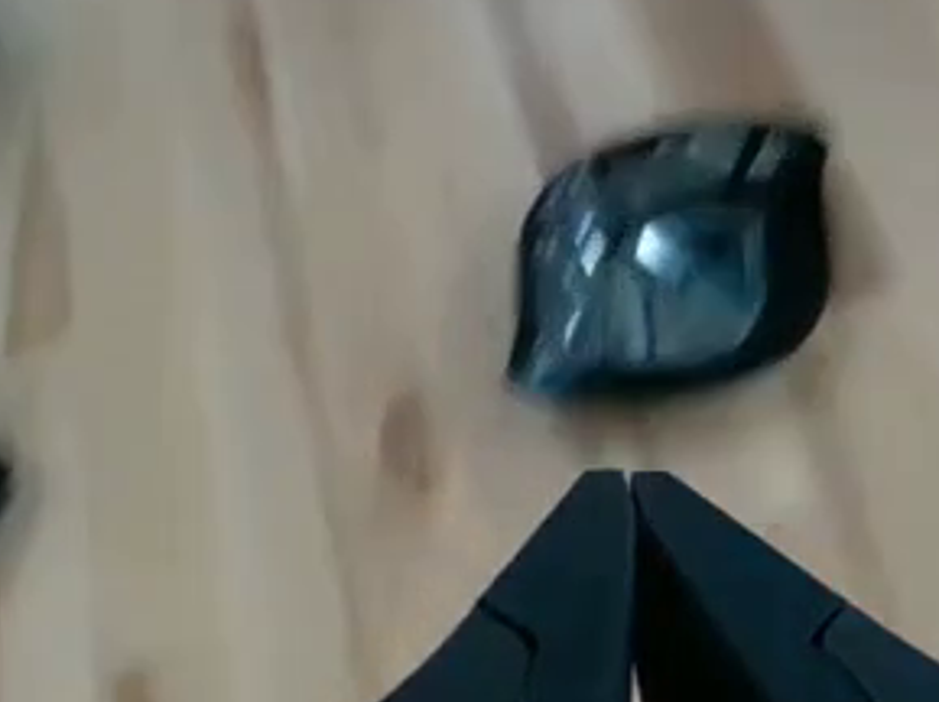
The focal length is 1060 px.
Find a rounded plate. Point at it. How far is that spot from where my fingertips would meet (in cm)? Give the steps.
Where the fingertips would meet: pixel (641, 506), depth ≈ 10.9 cm
Rounded plate: pixel (674, 268), depth ≈ 28.5 cm
Ahead = object depth − fingertip depth = 28.5 − 10.9 = 17.6 cm
Right of the fingertips ≈ 2.6 cm
Down from the fingertips ≈ -3.4 cm
Total distance = √(ahead² + right² + down²) = √(17.6² + 2.6² + (-3.4)²) = 18.1 cm
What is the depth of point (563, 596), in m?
0.07
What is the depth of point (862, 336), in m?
0.29
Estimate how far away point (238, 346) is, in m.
0.36
